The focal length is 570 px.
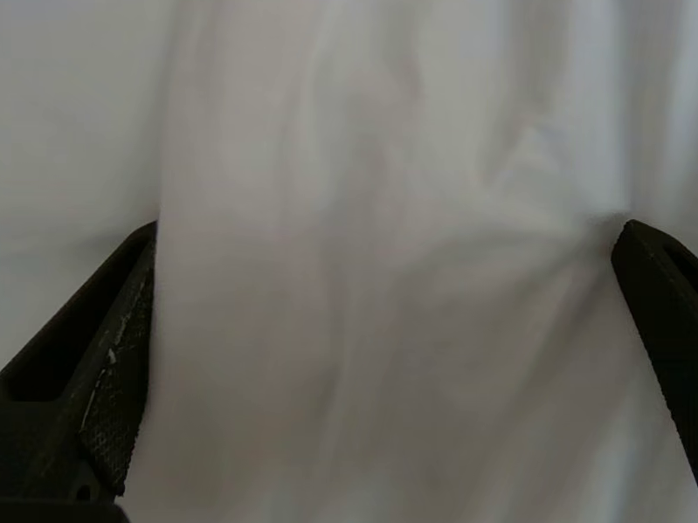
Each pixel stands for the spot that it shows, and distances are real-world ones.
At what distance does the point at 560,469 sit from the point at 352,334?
0.191ft

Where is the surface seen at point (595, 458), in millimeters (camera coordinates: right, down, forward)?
(57, 46, 131)

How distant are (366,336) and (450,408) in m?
0.026

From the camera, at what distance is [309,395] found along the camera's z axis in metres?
0.128

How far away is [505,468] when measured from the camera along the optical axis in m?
0.131

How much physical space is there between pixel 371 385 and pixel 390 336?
0.48 inches

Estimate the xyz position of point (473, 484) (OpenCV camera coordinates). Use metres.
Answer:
(0.029, 0.051, 0.131)

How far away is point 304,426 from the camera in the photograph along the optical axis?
128mm

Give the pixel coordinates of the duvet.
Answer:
[382, 122]

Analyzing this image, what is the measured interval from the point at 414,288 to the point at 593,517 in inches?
2.70

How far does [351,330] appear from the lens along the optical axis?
0.127m

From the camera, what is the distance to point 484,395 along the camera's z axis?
0.130 m

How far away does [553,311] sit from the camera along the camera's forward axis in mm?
128

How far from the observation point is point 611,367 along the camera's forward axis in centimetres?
12.8

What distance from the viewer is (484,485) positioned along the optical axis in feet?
0.429
